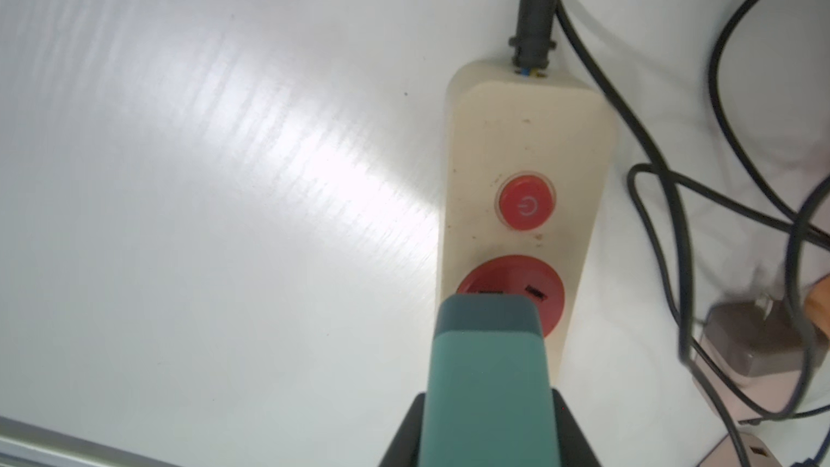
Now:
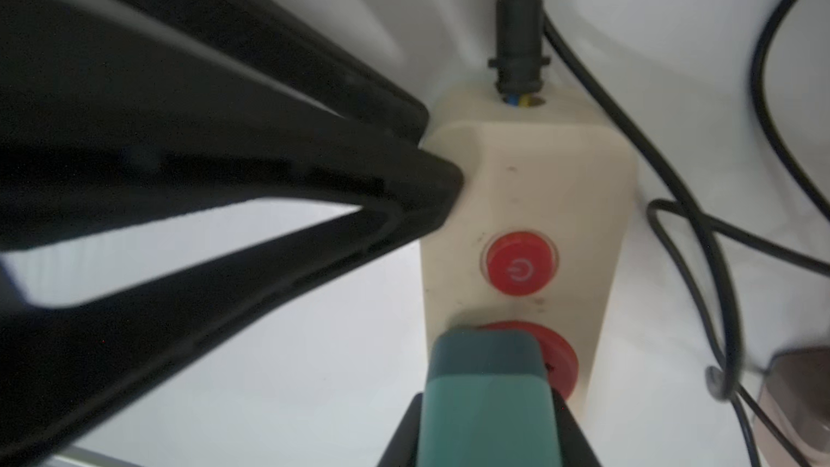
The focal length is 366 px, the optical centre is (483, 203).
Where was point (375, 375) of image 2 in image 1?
[374, 330]
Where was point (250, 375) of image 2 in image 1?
[246, 331]
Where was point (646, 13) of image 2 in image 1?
[638, 12]
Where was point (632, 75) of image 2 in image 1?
[624, 60]
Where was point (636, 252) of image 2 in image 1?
[614, 213]
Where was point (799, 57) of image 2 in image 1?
[739, 60]
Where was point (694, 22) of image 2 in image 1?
[670, 23]
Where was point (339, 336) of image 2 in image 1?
[345, 288]
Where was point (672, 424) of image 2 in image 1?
[629, 376]
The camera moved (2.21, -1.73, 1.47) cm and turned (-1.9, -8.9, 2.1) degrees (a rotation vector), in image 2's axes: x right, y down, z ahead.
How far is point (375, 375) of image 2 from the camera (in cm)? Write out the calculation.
Same point in image 1: (374, 330)
Lens distortion: small, but non-square pixels can throw off triangulation
Depth: about 13.9 cm
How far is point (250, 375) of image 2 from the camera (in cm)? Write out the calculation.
Same point in image 1: (246, 331)
Lens distortion: small, but non-square pixels can throw off triangulation
Depth: about 13.8 cm
